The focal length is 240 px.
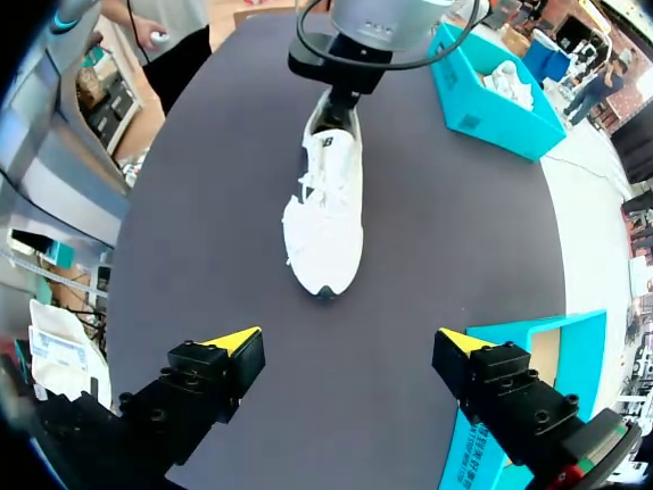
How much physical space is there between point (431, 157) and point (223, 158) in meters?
0.386

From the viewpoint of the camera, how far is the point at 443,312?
1.083ft

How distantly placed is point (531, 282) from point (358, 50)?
497 mm

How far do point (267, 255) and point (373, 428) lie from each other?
0.308 m

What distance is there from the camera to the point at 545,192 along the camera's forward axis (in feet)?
1.346

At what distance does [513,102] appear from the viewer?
296 millimetres

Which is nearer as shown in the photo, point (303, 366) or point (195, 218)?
point (303, 366)

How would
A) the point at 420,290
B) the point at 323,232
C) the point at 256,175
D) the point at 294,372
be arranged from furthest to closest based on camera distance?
the point at 256,175 > the point at 420,290 > the point at 294,372 > the point at 323,232

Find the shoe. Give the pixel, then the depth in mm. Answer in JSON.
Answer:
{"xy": [325, 210], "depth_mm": 281}

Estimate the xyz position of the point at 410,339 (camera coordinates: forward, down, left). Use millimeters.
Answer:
(318, 140, -121)

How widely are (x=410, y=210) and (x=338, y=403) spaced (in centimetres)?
31.9

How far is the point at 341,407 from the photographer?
28.8cm

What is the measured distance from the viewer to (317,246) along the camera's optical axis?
0.280 metres

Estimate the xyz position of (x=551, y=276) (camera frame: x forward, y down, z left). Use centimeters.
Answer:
(35.2, 7.2, -49.3)

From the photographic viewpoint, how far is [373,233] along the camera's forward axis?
0.358 metres

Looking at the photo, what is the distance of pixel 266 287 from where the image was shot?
331 mm

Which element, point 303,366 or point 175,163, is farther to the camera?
point 175,163

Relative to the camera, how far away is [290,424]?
0.910ft
